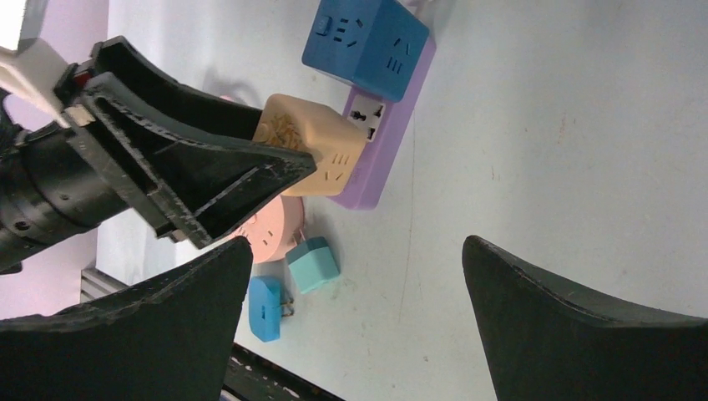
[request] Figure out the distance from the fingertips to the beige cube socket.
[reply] Approx. 11.0 cm
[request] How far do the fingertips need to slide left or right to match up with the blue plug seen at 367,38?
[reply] 0.8 cm right
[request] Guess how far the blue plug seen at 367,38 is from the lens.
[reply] Approx. 22.9 cm
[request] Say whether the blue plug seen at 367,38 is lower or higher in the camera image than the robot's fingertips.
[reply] Higher
